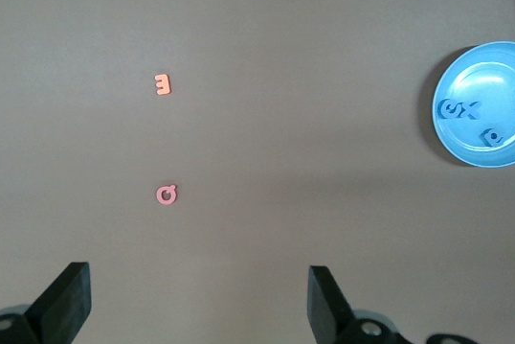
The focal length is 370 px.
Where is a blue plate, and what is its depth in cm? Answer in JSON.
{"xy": [481, 93], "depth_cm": 59.8}
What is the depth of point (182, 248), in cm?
65.3
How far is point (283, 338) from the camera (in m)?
0.67
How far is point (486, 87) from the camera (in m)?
0.60
